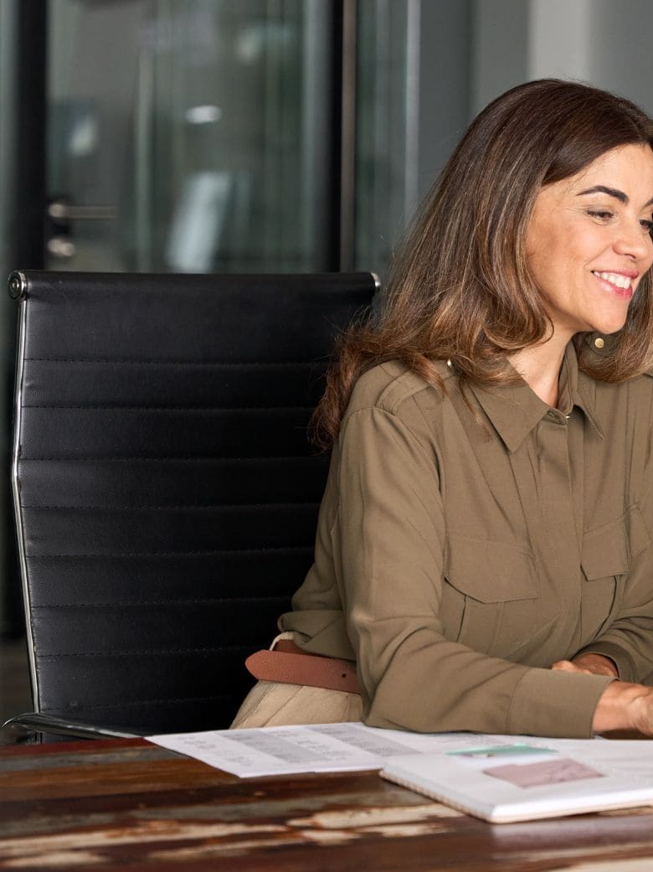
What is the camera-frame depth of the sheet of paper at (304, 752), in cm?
314.3
